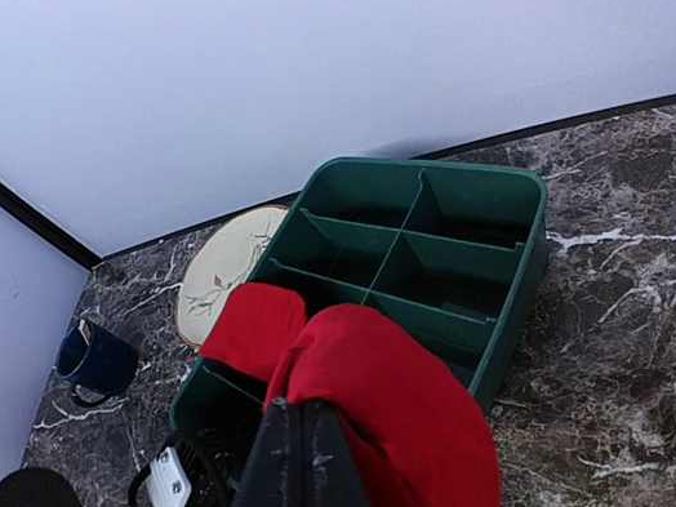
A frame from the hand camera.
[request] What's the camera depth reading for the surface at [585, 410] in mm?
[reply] around 276 mm
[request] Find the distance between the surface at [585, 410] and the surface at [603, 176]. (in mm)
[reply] around 223 mm
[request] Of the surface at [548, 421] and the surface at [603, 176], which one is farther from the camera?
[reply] the surface at [603, 176]
